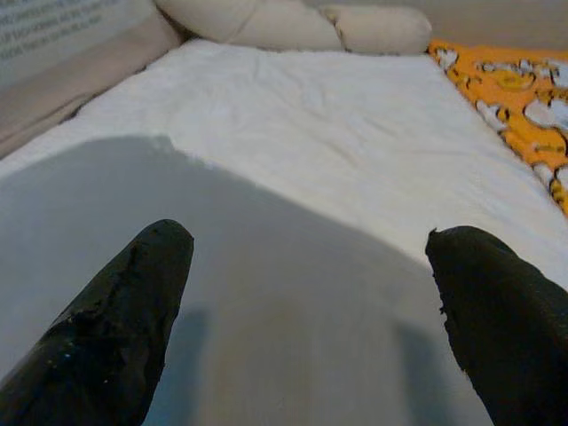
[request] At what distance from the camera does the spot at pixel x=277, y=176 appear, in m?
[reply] Depth: 0.498 m.
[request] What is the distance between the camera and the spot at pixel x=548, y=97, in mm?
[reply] The camera is 746 mm from the spot at pixel x=548, y=97.
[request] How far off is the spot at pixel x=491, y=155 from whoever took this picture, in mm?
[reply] About 570 mm.
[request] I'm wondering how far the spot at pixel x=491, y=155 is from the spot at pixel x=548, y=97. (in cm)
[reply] They're about 31.9 cm apart.
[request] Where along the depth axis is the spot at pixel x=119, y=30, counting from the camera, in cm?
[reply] Estimated at 80.2 cm.
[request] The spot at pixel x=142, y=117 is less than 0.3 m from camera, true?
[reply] no
